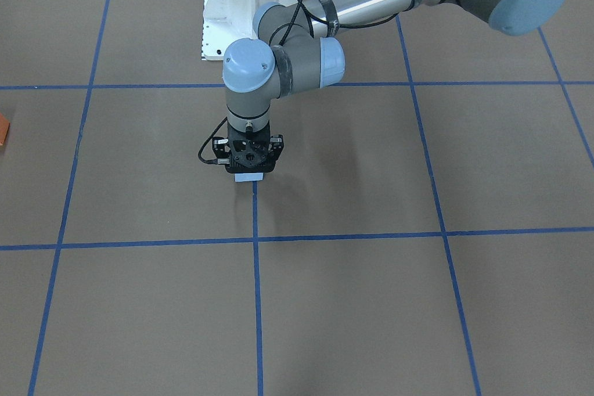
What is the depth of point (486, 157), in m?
0.941
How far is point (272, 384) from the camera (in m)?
0.724
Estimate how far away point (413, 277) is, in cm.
81.6
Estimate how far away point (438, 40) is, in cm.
108.5
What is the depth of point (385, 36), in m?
1.079
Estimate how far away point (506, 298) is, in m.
0.809
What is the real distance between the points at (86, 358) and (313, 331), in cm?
41.8
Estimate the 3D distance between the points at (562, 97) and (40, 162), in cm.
126.9
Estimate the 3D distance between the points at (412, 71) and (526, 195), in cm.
40.7
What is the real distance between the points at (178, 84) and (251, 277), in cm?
51.0
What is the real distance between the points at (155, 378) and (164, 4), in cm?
92.3
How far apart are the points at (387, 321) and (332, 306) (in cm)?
11.0
